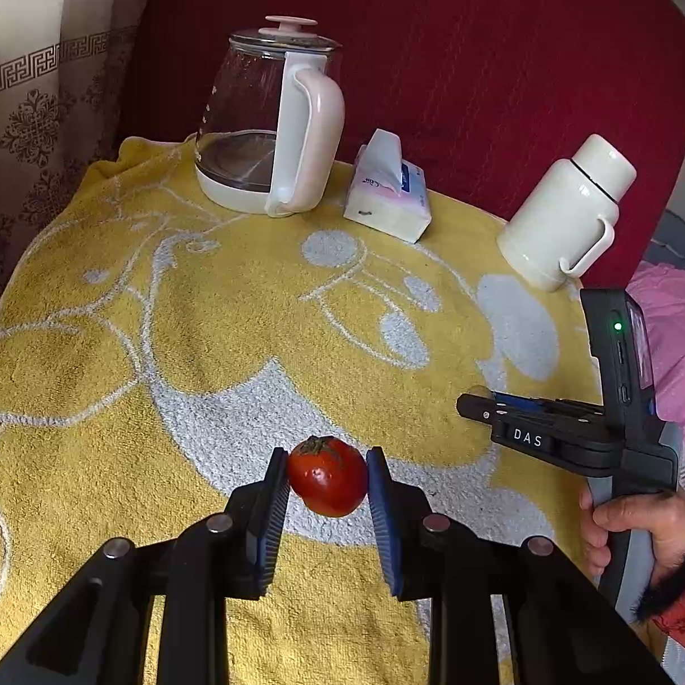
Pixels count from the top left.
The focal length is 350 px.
Operator: Can I get the width of the red tomato (centimeters)? Answer in a sentence.
Robot: It's about 3.0 cm across.
Operator: Given the tissue pack and the yellow towel, return the one closer to the camera. Answer in a sentence.
Robot: That would be the yellow towel.
Operator: What is the depth value of the red tomato (centimeters)? Tell me briefly.
Robot: Estimated at 11.0 cm.
